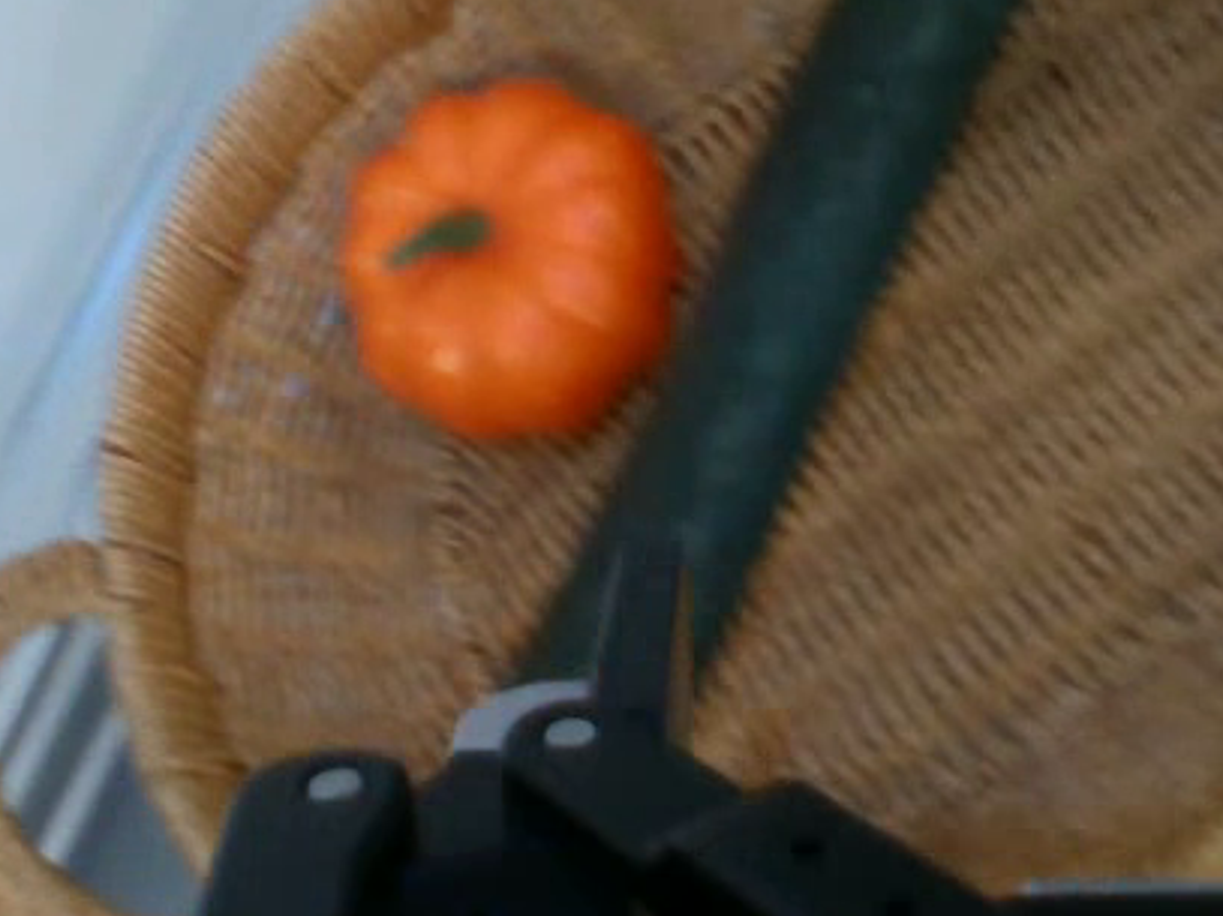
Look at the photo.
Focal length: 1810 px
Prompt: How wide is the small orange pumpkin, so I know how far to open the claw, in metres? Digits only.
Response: 0.074

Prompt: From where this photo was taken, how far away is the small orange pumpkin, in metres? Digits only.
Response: 0.400

